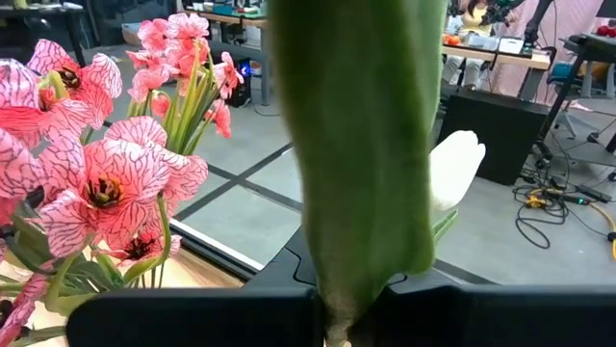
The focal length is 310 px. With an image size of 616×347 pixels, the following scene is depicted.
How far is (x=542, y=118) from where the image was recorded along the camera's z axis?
202.5cm

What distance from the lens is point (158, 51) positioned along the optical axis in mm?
254

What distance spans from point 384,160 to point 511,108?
97.75 inches

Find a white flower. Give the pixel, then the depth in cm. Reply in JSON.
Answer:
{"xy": [358, 194], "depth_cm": 6.2}

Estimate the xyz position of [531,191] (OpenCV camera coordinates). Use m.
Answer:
(1.649, 0.155, 2.255)

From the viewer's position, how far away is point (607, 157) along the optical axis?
2540mm

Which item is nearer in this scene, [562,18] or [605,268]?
[605,268]

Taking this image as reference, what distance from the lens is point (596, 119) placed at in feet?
10.41

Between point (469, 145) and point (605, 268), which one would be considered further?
point (605, 268)

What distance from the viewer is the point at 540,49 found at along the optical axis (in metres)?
2.23

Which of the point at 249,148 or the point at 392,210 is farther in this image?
the point at 249,148

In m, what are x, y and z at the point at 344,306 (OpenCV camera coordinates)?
(0.008, 0.030, 0.068)

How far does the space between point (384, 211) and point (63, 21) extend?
5.00 metres

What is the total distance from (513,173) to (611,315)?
8.781 feet

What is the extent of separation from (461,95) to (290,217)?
1.51m

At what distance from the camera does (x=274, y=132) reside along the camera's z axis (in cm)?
287.0

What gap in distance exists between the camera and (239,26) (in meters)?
3.31

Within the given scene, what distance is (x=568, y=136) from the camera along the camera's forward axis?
2875mm
